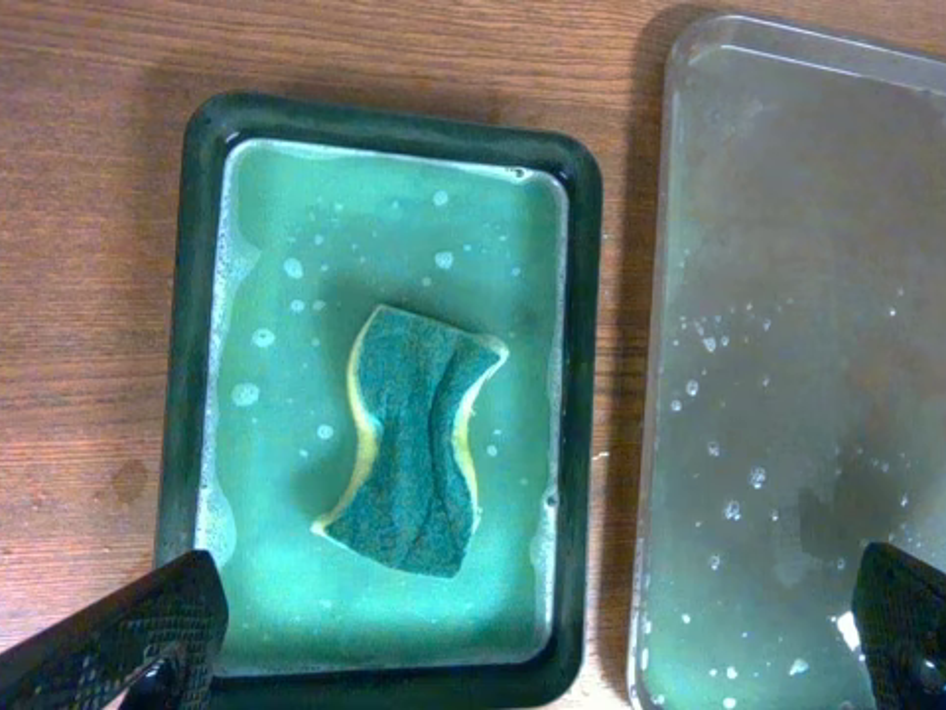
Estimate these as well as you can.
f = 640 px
> Approach-axis distance from fingertips to the small green tray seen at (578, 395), please. In cm, please. Tell me briefly.
The small green tray is 21.7 cm ahead.
> Which way should the end effector shift to line up with the small green tray, left or right? Tell me briefly.
Confirmed: right.
> From the jaws, how far left or right is the green-and-yellow sponge? In cm, please. Tell me briefly.
Maybe 6.3 cm to the left.
> Looking down the gripper's axis, how far ahead of the tips is the green-and-yellow sponge? In cm, please. Tell me briefly.
18.5 cm forward.
